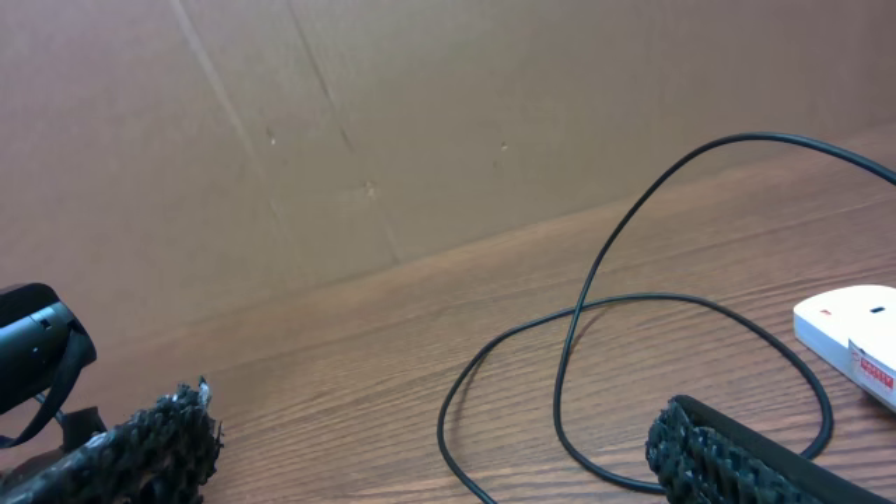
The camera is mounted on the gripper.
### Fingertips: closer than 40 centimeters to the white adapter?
Yes

